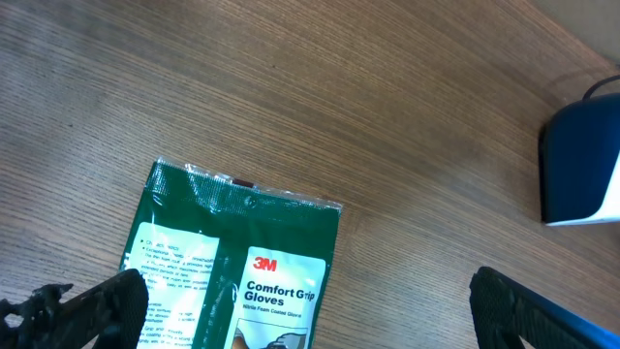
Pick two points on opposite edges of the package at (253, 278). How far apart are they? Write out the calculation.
Physical size ≈ 13.6 cm
Edges: (126, 247), (323, 295)
Apparent size = √((323 − 126)² + (295 − 247)²) = 203 px
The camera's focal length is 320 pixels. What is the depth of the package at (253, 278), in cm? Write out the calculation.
Distance = focal length × physical size ÷ apparent size = 320 × 13.6 ÷ 203 = 21.4 cm
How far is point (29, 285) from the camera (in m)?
0.184
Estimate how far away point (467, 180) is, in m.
0.293
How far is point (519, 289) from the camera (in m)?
0.077
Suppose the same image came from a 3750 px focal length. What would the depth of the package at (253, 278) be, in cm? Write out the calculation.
Distance = focal length × physical size ÷ apparent size = 3750 × 13.6 ÷ 203 = 251.2 cm
